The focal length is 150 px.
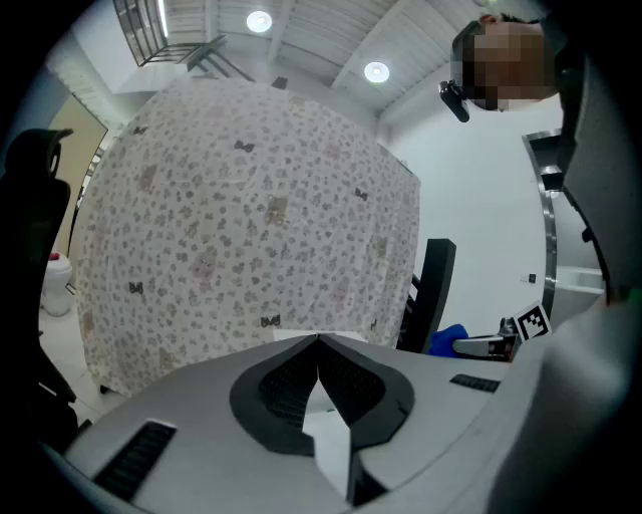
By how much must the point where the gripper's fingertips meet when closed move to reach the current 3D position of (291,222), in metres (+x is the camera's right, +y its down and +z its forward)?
(-0.137, -0.192, 0.509)

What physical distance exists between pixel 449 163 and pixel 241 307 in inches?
140.25

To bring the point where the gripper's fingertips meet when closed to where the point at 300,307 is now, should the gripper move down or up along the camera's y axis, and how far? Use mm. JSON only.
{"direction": "down", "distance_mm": 179}

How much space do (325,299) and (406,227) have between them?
73.9cm

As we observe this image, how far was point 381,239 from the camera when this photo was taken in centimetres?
84.3

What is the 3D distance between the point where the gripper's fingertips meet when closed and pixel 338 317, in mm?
684

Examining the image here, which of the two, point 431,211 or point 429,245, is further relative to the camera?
point 431,211

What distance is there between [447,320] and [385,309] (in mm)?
1751

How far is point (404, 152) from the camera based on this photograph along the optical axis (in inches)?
116.56

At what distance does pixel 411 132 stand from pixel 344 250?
4.276m

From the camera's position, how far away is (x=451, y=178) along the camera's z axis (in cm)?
197.9

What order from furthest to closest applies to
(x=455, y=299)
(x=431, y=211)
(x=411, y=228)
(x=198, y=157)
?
(x=431, y=211) → (x=455, y=299) → (x=411, y=228) → (x=198, y=157)

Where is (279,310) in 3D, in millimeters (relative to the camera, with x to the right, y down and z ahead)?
(-182, 235, 609)

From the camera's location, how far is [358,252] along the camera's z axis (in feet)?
2.530

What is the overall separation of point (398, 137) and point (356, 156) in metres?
4.037

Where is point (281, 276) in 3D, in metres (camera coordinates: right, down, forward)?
(-0.168, 0.087, 0.609)

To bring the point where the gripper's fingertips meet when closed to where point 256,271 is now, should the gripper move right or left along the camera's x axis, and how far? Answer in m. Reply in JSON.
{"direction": "left", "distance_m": 0.268}

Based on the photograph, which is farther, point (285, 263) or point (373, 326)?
point (373, 326)

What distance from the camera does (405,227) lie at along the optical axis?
0.950 m

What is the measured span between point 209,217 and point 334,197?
551 millimetres

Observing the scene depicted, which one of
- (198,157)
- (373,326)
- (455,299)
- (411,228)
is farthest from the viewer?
(455,299)

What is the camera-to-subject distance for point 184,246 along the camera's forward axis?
464mm

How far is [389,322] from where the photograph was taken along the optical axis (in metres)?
0.918

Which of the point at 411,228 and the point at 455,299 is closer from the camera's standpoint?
the point at 411,228

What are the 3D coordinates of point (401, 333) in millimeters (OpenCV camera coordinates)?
(593, 585, 982)

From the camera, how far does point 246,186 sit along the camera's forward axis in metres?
0.541

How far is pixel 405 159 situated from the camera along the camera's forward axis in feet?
9.568
